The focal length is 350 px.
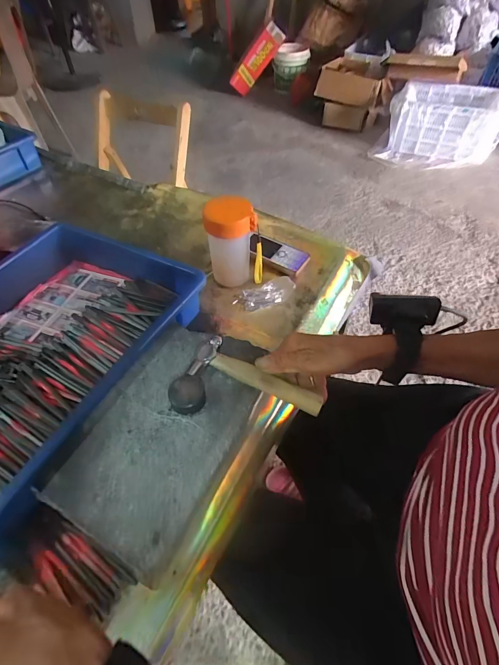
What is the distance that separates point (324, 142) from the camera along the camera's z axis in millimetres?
2053

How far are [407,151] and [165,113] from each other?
1.40 meters

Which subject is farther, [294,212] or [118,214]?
[294,212]

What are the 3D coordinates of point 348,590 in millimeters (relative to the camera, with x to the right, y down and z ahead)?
(114, 297, 414)

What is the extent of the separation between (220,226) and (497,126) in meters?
2.02

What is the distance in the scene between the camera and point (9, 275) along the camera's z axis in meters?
0.55

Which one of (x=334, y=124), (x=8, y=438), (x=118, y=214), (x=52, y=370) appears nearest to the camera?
(x=8, y=438)

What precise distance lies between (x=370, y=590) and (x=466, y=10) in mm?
2511

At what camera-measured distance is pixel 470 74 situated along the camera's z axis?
5.888 feet

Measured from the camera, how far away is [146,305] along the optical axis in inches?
19.69

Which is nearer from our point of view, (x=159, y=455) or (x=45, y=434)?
(x=159, y=455)

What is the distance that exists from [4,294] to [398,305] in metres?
0.58

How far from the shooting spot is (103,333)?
464 mm

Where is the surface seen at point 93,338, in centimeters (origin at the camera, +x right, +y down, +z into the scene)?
(-20.3, 0.8, 45.8)

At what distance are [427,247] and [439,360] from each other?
1.28 meters

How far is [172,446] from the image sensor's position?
35.5 centimetres

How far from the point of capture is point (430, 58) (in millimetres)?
1805

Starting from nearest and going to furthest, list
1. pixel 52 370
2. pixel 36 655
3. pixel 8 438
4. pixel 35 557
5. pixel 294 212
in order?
1. pixel 36 655
2. pixel 35 557
3. pixel 8 438
4. pixel 52 370
5. pixel 294 212

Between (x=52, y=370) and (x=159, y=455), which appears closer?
(x=159, y=455)

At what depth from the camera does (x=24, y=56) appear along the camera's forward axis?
1449mm

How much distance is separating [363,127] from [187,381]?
2321mm

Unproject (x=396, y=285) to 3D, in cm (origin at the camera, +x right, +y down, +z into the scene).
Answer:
(55.0, -17.9, 131.5)

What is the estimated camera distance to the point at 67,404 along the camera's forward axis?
16.06 inches
